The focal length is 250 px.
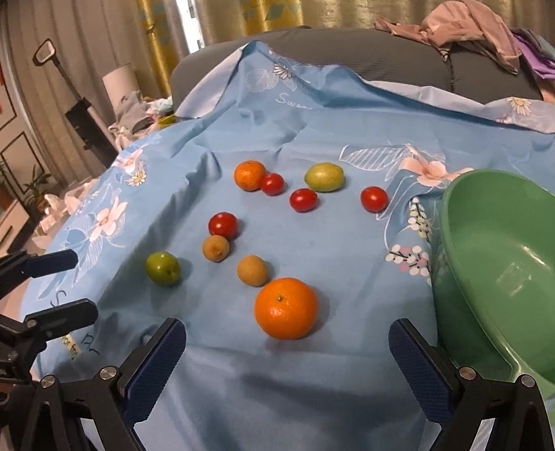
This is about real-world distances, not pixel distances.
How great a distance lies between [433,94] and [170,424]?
26.08 inches

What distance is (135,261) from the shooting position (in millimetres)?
230

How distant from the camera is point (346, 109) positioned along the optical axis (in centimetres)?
49.4

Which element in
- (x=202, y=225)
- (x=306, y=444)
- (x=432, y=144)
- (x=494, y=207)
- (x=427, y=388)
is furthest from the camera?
(x=432, y=144)

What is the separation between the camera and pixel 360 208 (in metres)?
0.264

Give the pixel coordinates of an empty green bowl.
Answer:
[532, 278]

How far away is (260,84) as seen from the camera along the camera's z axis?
531 millimetres

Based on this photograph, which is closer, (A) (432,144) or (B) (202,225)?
(B) (202,225)

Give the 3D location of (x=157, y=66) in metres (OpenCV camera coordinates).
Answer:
(-0.590, -0.794, 0.951)

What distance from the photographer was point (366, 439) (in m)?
0.100

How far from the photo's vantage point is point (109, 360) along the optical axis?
15.2 centimetres

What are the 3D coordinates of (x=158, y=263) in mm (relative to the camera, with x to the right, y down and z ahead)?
(-114, 34, 218)

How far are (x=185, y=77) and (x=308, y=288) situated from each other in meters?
0.714

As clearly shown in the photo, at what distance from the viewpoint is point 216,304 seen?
0.678 ft

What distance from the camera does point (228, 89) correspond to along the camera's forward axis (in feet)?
1.884

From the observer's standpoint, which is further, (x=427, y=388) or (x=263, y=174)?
(x=263, y=174)

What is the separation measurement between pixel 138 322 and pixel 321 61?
1.926 ft

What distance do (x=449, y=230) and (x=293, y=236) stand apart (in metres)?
0.152
